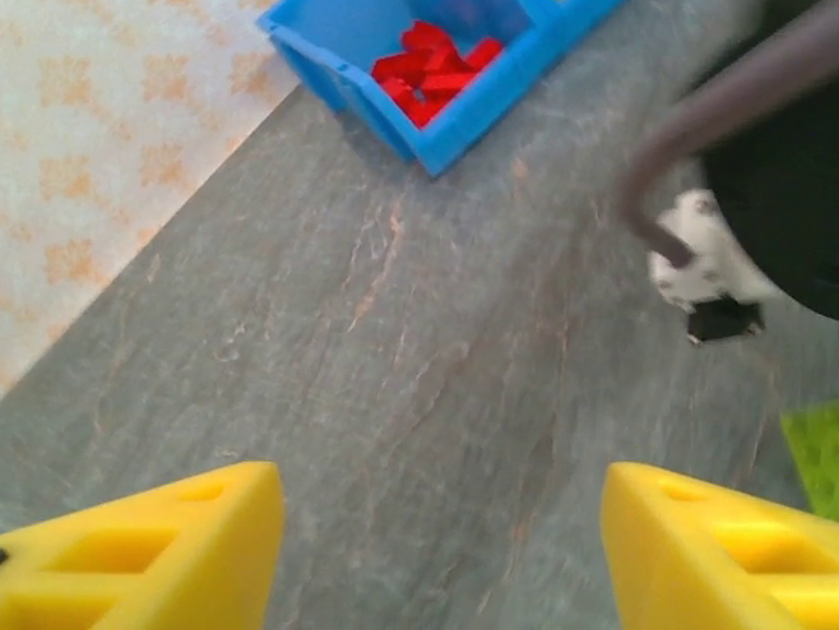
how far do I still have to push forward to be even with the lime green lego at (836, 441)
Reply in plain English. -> Along the gripper's pointing direction, the lime green lego at (836, 441) lies ahead of the fingertips by 158 millimetres.
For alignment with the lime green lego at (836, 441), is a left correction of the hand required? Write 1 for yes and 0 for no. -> 0
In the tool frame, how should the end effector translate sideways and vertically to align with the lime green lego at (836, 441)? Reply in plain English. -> The alignment correction needed for the lime green lego at (836, 441) in the gripper's frame is 195 millimetres right and 131 millimetres down.
